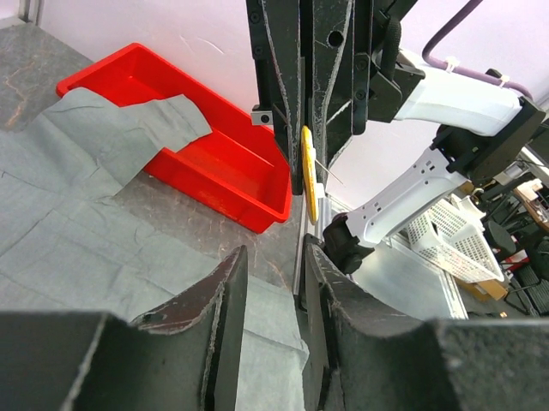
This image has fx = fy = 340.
Depth reading at the point at (292,109)? Use mm. No need to be exact.
Answer:
169 millimetres
Can you tell me which is farther away, the point at (443,274) or the point at (236,151)?
Answer:
the point at (443,274)
How far does the point at (61,367) lie from the point of view of this shot? Use mm. No need to be exact.
Answer:
31 millimetres
How distant is the point at (150,221) from the point at (53,163)? Use mm. No need to be exact.
Answer:
166 millimetres
Depth to the point at (53,163), please. Use mm. No need to be exact.
Answer:
506 millimetres
For the log: distance between the point at (61,367) and the point at (75,269)? Use mm. No need to be exact.
Answer:
472 millimetres
